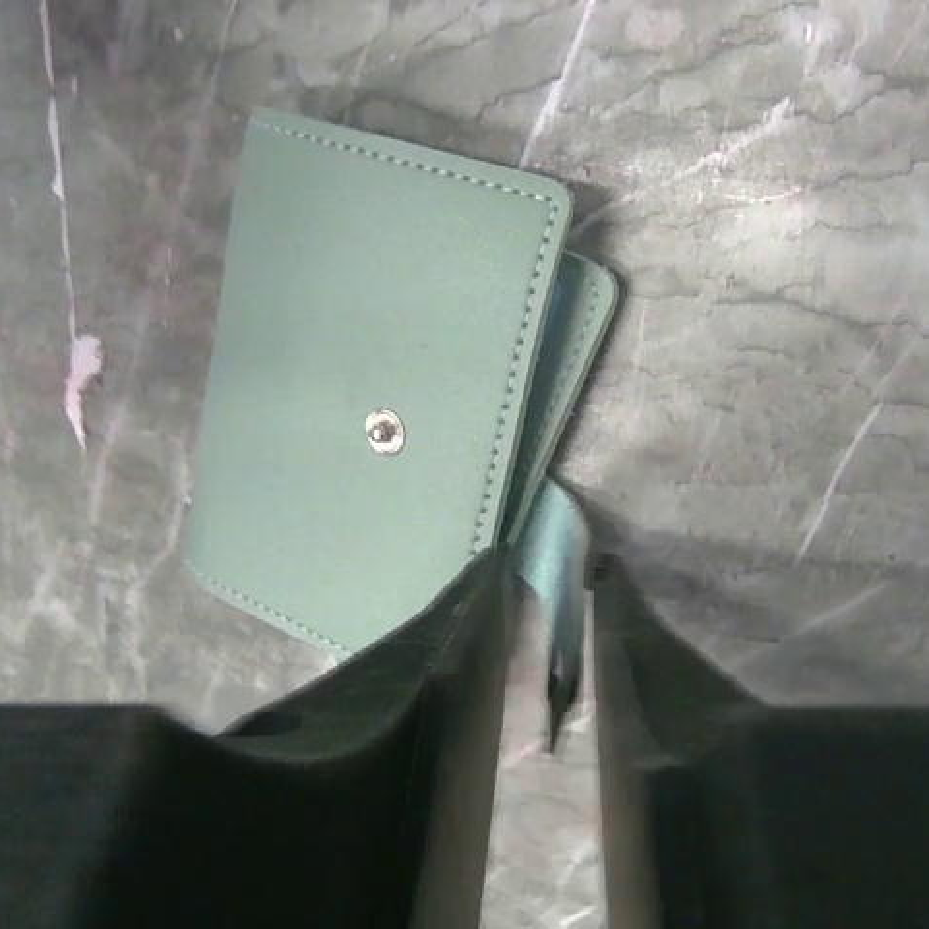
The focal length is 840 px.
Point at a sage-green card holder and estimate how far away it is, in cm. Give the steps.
Location: (411, 329)
Endpoints: (325, 645), (446, 153)
Span in pixels = √((446 - 325)² + (645 - 153)²) = 507 px
Actual span ≈ 10.3 cm
Depth = focal length × actual span / span in pixels = 840 × 10.3 / 507 = 17.1 cm
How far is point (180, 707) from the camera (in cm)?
23.3
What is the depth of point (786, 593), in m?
0.151
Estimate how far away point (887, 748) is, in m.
0.032
